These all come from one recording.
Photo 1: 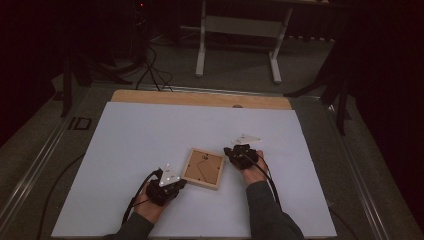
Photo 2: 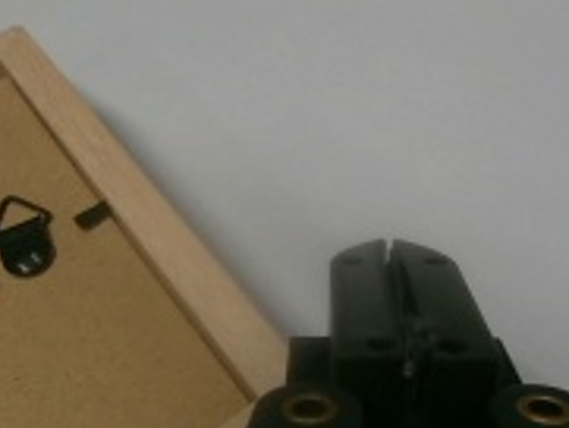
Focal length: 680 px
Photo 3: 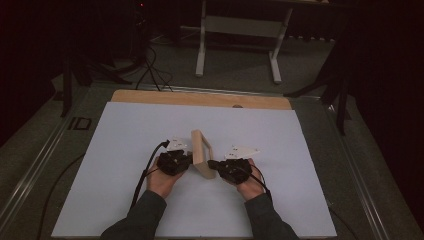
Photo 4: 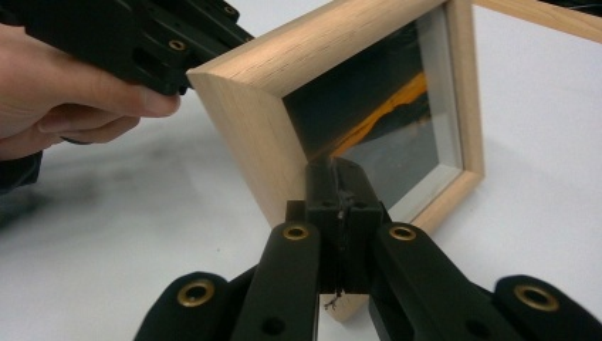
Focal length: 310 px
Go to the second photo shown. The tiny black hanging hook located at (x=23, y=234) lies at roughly 0.132 metres from the camera.
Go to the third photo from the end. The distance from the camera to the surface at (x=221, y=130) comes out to 0.184 metres.
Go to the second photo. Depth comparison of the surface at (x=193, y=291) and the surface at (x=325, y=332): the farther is the surface at (x=325, y=332).
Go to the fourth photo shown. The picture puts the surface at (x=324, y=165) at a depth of 0.106 metres.
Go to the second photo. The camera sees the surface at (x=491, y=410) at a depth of 0.069 metres.
